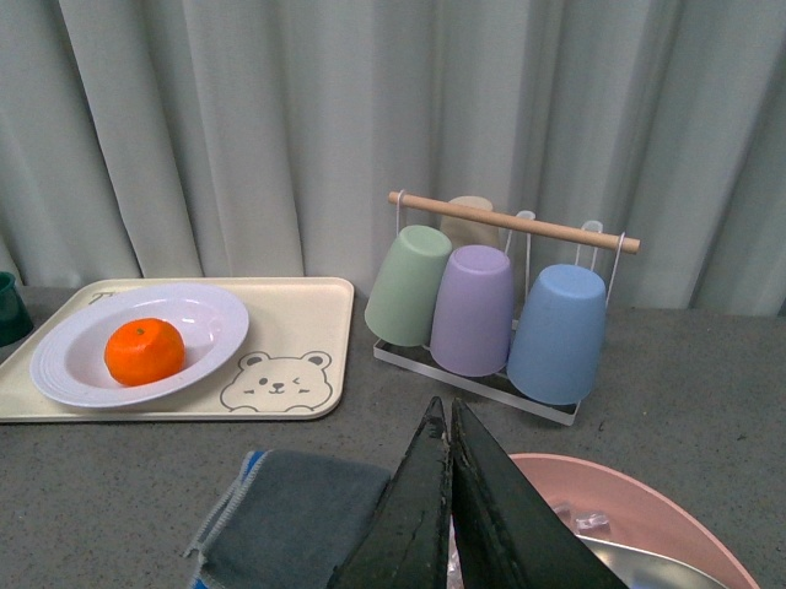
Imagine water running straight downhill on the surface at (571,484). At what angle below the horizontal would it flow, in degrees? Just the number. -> 82
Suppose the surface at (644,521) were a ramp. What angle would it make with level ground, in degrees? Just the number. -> 74
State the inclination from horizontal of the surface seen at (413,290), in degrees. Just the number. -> 84
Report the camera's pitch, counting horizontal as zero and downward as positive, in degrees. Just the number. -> 30
